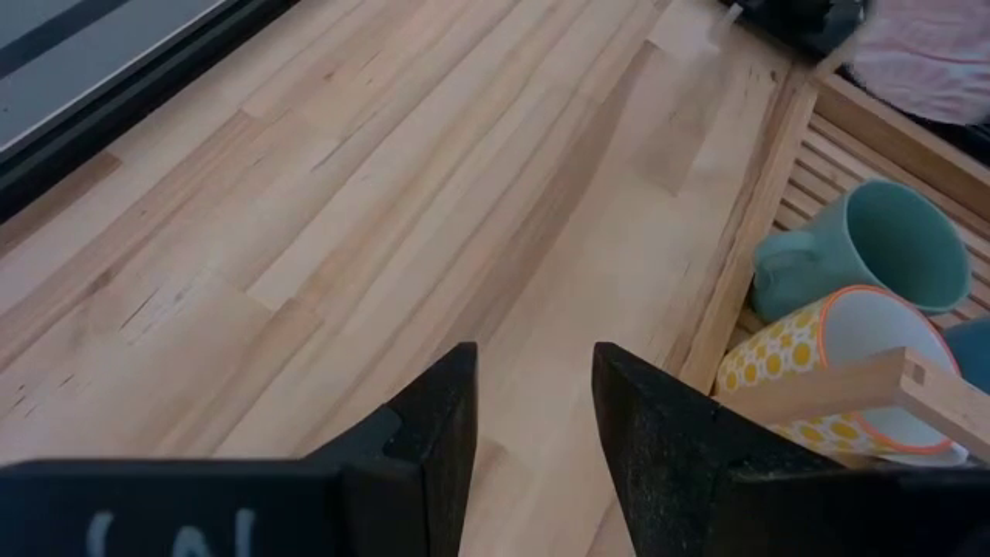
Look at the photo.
Query: To reach the handle seen at (785, 248) from the image centre, should the gripper move away from or towards the image's right edge?
Result: Towards.
Query: If the handle seen at (785, 248) is the target, which direction of camera turn would worsen the aim, right or left?
Result: Left.
